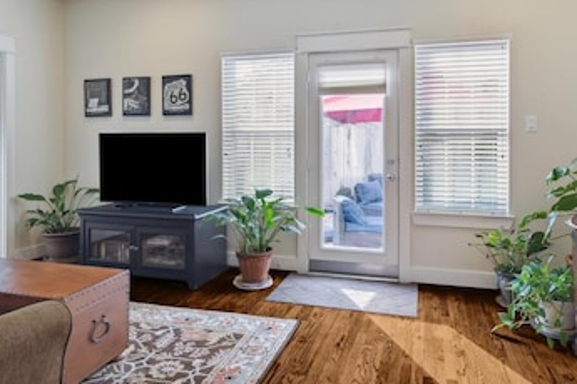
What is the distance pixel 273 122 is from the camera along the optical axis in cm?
381

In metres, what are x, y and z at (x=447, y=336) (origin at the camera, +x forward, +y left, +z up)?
(2.64, -0.98, -0.86)

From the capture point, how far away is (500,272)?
3033 millimetres

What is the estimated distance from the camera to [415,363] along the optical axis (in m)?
2.35

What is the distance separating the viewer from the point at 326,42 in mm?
3528

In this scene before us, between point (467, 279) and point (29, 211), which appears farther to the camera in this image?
point (29, 211)

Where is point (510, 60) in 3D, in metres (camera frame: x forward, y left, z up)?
(3.11, -1.72, 1.02)

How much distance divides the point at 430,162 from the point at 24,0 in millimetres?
4047

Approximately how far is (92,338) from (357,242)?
2.20 meters

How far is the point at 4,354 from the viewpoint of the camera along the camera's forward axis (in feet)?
3.91

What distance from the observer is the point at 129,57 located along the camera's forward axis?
417 centimetres

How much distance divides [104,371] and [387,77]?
2.80 metres

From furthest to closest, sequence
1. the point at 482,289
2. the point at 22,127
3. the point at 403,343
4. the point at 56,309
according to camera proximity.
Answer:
the point at 22,127 > the point at 482,289 > the point at 403,343 > the point at 56,309

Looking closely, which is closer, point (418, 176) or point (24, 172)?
point (418, 176)

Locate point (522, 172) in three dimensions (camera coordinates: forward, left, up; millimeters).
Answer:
(3195, -1818, 161)

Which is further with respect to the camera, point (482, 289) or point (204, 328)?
point (482, 289)

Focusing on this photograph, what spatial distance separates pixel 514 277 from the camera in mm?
2963

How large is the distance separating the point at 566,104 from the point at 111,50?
13.5ft

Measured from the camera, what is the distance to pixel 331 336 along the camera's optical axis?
268cm

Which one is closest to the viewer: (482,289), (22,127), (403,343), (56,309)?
(56,309)

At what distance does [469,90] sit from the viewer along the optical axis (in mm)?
3263

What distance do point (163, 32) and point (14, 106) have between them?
1514 mm

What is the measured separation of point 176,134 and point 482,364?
2880 millimetres
